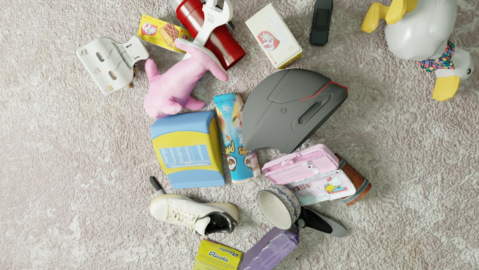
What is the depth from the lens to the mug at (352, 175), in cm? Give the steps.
Edge pixels: (334, 153), (371, 186)
Real span across the view: about 12.4 cm
Span in pixels = sqrt((371 - 334)^2 + (186 - 153)^2) = 50 px
Focal length: about 340 px
Depth = focal length * real span / span in pixels = 340 * 12.4 / 50 = 84.3 cm
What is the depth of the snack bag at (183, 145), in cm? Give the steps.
Edge pixels: (182, 113), (190, 187)
Real span across the view: about 19.6 cm
Span in pixels = sqrt((190 - 182)^2 + (187 - 113)^2) = 74 px
Depth = focal length * real span / span in pixels = 340 * 19.6 / 74 = 90.1 cm
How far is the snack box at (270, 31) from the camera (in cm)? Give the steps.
Edge pixels: (257, 12), (291, 62)
Real span across the view: about 13.3 cm
Span in pixels = sqrt((291 - 257)^2 + (62 - 12)^2) = 60 px
Depth = focal length * real span / span in pixels = 340 * 13.3 / 60 = 75.4 cm
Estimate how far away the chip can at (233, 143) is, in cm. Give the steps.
Edge pixels: (226, 93), (247, 181)
Real span across the view: about 23.2 cm
Span in pixels = sqrt((247 - 226)^2 + (181 - 93)^2) = 90 px
Depth = focal length * real span / span in pixels = 340 * 23.2 / 90 = 87.6 cm
